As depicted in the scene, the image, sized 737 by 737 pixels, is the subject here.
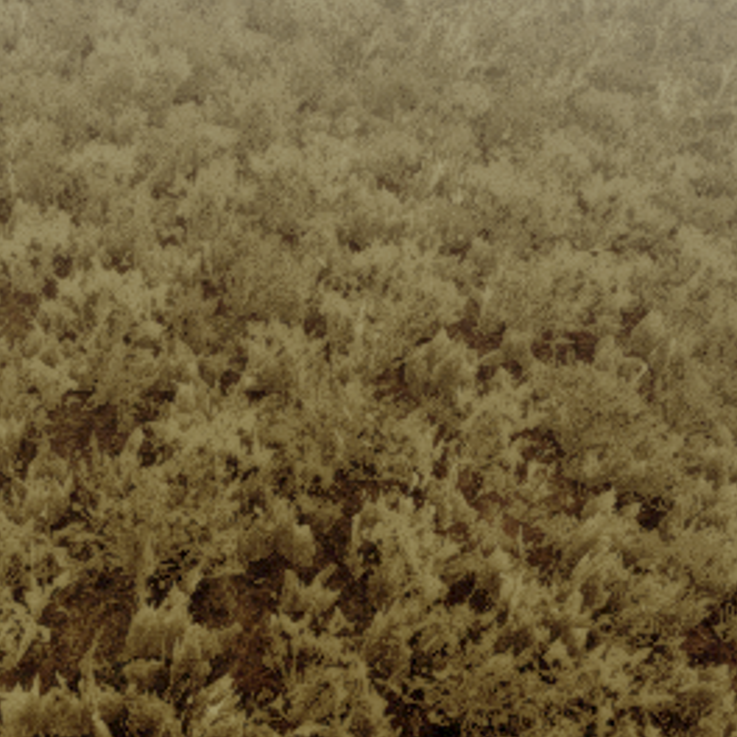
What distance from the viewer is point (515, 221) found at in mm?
7089

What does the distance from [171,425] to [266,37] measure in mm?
5349

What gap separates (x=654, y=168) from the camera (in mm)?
8280

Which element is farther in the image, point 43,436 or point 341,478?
point 341,478

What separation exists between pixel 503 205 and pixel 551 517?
2.58 metres

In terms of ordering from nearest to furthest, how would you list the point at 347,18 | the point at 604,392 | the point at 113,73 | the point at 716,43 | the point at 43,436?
the point at 43,436 → the point at 604,392 → the point at 113,73 → the point at 347,18 → the point at 716,43

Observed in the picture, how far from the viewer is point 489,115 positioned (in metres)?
7.99

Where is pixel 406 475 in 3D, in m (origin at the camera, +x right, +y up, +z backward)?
(0.17, -0.59, -5.32)

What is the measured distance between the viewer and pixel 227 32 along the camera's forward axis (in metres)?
8.22

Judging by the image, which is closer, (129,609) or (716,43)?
(129,609)

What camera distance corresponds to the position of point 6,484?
451cm

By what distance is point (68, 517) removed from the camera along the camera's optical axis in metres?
4.57

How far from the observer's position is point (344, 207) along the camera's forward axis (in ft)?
22.2

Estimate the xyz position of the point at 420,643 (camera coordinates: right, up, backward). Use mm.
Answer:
(196, -1259, -4473)

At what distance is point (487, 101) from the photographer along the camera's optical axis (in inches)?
312

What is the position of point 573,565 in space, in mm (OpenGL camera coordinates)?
(1060, -1037, -5323)

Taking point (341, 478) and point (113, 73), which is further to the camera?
point (113, 73)

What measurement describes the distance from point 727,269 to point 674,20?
4.74m

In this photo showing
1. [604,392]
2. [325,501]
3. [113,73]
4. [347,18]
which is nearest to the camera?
[325,501]

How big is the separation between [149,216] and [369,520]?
2535 millimetres

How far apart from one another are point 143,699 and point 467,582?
1.91 metres

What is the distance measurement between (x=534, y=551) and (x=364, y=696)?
1.75m

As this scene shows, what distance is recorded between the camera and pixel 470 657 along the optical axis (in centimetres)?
426
